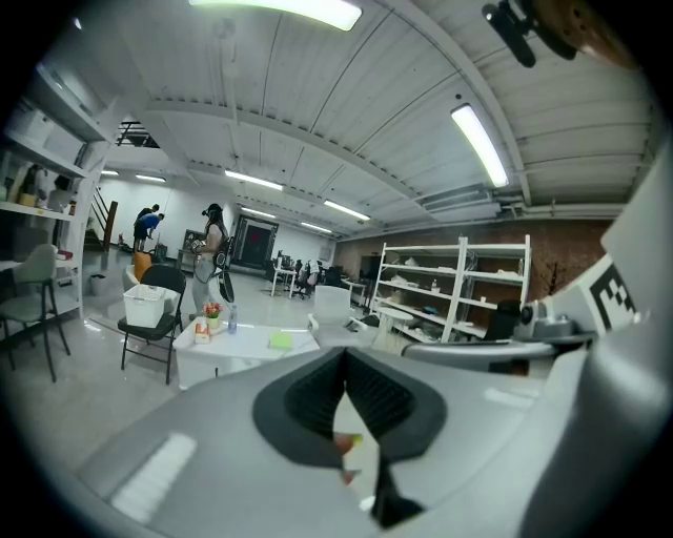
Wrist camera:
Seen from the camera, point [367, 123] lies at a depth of 5.1 ft.
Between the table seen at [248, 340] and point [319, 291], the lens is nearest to the table seen at [248, 340].
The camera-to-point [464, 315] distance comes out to 7.8 ft.
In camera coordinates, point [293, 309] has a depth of 11.1 ft.
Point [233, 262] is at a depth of 16.7 ft.
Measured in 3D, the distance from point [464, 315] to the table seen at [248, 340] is 10.6 ft.
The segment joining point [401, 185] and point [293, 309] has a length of 11.0 ft.
